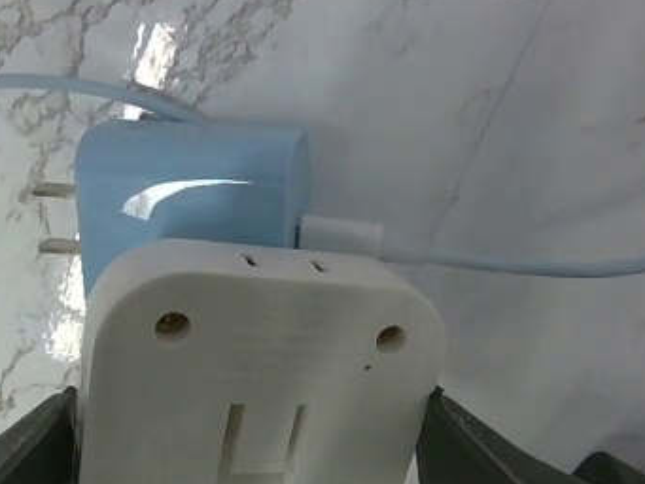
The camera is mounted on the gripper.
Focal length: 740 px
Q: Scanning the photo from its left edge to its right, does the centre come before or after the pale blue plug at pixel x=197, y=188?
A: after
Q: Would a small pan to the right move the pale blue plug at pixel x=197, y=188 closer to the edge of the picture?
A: yes
